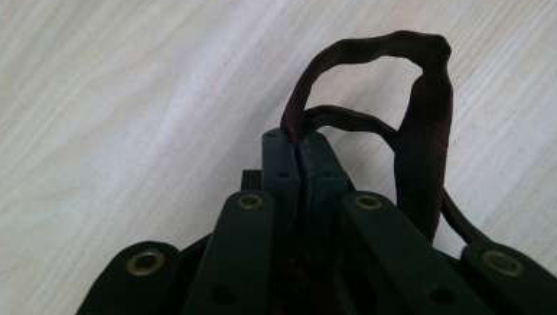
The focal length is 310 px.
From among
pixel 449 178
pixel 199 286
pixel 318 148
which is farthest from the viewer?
pixel 449 178

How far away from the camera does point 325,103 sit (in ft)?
0.399

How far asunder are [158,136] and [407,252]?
0.105 m

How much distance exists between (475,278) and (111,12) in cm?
15.9

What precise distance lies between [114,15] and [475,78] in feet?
0.506

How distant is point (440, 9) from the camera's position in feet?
0.427

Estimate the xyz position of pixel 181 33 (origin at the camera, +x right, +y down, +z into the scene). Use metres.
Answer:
(-0.042, -0.053, 0.132)

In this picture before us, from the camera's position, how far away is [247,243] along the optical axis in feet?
0.206

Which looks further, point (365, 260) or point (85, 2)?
point (85, 2)

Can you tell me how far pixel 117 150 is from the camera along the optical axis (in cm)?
12.9

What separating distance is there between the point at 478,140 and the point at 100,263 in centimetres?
15.9

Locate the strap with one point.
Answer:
(424,117)

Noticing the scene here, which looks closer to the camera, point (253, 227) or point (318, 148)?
point (253, 227)

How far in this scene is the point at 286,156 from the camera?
0.096 m

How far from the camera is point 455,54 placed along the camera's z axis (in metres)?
0.128

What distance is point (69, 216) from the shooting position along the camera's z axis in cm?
12.7

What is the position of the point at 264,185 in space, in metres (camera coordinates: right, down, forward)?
(-0.004, 0.008, 0.086)

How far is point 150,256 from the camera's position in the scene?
0.206 feet
